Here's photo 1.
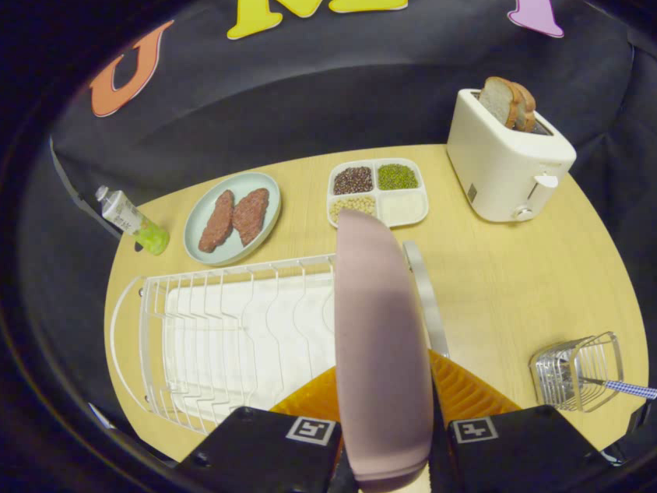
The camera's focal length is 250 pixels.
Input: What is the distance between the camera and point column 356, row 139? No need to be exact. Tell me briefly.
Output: Approximately 522 mm.
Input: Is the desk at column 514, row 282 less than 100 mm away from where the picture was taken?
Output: no
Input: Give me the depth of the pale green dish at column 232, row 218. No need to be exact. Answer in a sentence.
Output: The pale green dish at column 232, row 218 sits about 439 mm away.
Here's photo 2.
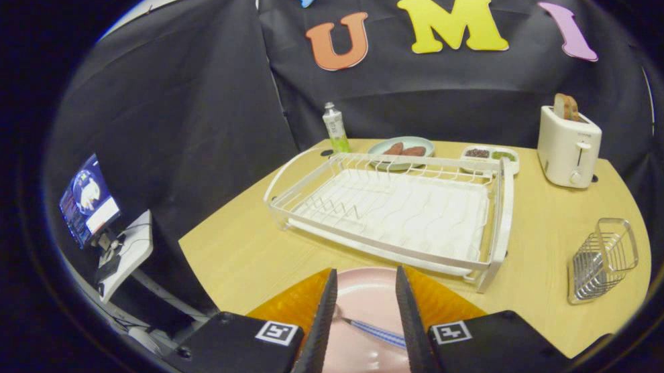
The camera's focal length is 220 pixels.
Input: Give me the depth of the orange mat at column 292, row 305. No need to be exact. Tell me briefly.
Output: Somewhere near 95 mm.
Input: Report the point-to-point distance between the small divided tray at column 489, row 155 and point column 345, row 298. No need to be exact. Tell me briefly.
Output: 516 mm or so.
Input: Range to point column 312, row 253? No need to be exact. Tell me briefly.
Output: Roughly 345 mm from the viewpoint.
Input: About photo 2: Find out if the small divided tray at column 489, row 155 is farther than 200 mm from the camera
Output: yes
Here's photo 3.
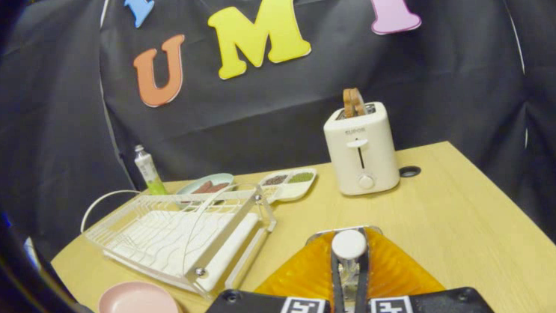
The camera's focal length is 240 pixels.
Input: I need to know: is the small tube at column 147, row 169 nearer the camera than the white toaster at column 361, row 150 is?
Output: no
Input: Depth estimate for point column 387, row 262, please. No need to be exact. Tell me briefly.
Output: 97 mm from the camera.
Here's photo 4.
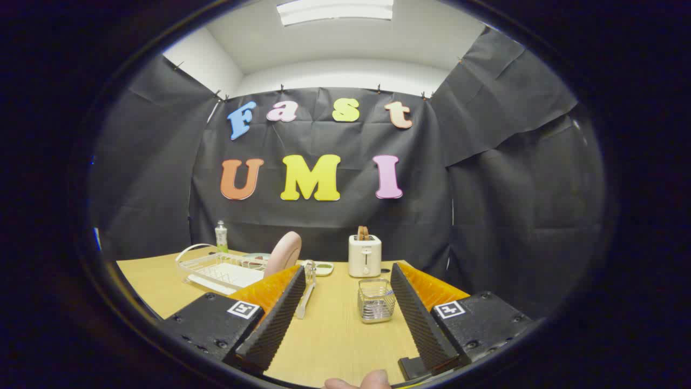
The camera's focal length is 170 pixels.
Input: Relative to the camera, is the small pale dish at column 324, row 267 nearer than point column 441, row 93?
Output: yes
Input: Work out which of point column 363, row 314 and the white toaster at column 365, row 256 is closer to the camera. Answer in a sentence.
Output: That's point column 363, row 314.
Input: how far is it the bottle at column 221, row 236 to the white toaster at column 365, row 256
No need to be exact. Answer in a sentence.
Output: The distance is about 641 mm.
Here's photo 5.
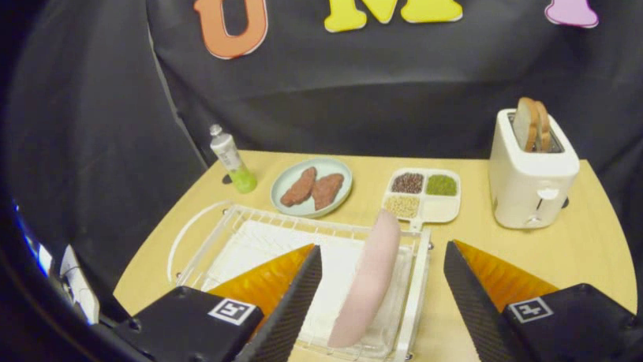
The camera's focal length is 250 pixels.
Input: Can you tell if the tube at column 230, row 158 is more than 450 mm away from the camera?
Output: yes
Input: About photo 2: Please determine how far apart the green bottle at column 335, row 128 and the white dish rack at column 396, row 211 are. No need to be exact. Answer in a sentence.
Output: The distance is about 376 mm.
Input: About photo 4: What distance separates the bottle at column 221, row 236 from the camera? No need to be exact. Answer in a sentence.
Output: That's 610 mm.
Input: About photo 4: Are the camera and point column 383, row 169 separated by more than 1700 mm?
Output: no
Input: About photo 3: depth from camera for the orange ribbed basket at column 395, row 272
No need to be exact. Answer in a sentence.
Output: I'd estimate 87 mm.
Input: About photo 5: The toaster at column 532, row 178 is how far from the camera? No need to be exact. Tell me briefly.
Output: Depth: 271 mm.
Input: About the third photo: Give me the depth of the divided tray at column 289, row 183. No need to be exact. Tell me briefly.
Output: Roughly 567 mm.
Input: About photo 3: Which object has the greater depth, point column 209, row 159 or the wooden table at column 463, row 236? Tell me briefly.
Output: Point column 209, row 159, by depth.
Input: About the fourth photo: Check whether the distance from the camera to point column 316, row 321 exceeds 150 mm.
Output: yes
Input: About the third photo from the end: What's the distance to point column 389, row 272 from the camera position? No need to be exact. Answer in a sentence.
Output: It's roughly 89 mm from the lens.
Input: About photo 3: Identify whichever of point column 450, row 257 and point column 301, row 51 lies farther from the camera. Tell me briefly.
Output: Probably point column 301, row 51.
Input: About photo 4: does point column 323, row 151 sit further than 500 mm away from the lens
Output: yes
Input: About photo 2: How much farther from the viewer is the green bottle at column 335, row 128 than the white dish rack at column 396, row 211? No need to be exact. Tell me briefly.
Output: Just about 256 mm.
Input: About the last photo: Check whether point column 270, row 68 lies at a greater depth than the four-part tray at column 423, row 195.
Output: yes
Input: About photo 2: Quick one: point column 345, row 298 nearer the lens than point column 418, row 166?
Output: yes
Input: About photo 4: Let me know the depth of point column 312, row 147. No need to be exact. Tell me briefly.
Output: Maybe 988 mm.
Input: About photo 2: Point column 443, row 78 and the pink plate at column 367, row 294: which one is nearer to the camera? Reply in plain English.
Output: The pink plate at column 367, row 294, by the look of it.
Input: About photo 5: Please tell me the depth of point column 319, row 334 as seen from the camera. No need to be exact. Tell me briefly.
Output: Close to 315 mm.
